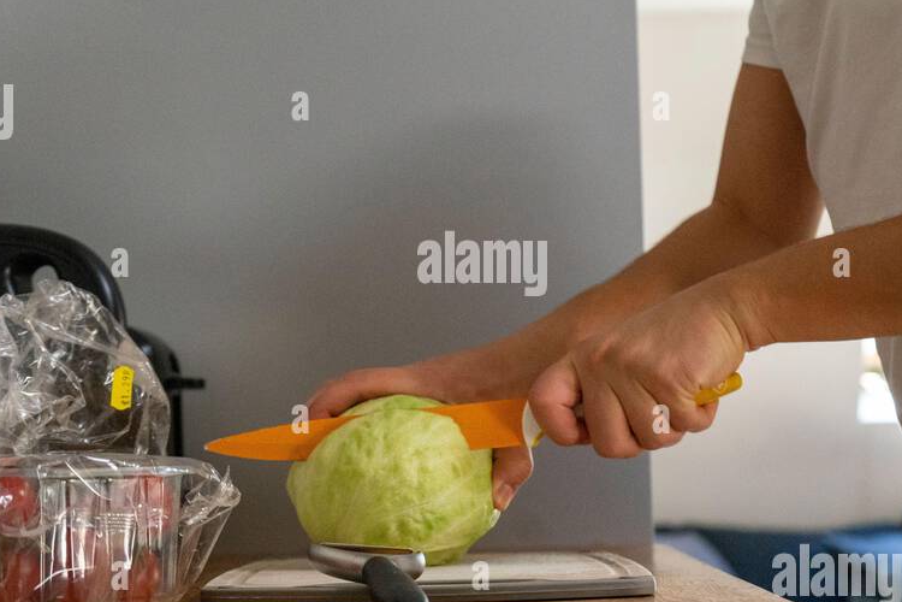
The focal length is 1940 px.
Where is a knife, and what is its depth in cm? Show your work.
Pixel: (464, 415)
Endpoints: (206, 448), (741, 387)
Span in the image = √((741 − 206)² + (448 − 387)²) = 538 px
True span ≈ 33.7 cm
Depth = focal length × true span ÷ span in the image = 1940 × 33.7 ÷ 538 = 121.5 cm
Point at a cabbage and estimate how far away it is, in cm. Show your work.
Pixel: (397, 483)
Endpoints: (288, 473), (492, 489)
Span in the image = √((492 − 288)² + (489 − 473)²) = 205 px
True span ≈ 12.6 cm
Depth = focal length × true span ÷ span in the image = 1940 × 12.6 ÷ 205 = 119.2 cm
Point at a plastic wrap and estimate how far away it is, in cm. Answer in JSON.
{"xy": [33, 531], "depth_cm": 102.8}
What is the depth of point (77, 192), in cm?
150.3
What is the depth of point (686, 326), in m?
1.071
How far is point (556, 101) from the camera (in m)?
1.522
